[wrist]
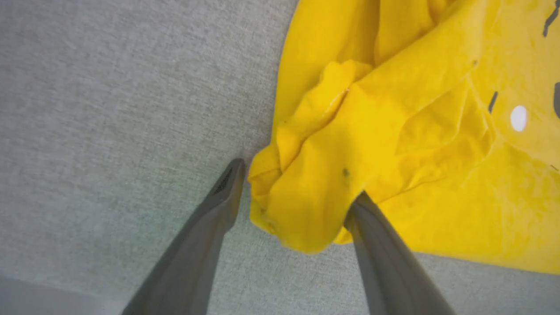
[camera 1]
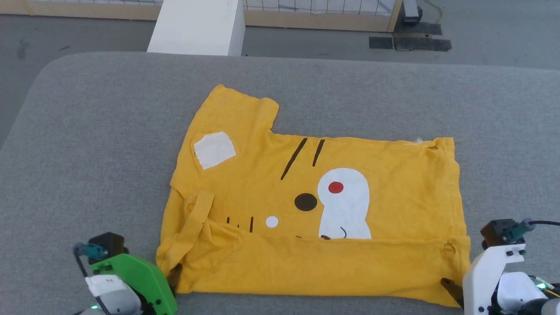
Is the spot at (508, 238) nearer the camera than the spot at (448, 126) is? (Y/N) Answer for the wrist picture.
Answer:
N
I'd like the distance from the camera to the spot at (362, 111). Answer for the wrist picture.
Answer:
3.2 inches
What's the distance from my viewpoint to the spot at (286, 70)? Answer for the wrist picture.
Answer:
3.9 inches
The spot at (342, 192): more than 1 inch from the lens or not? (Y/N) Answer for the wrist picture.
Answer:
Y
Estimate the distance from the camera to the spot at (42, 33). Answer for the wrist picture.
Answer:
3.2 inches
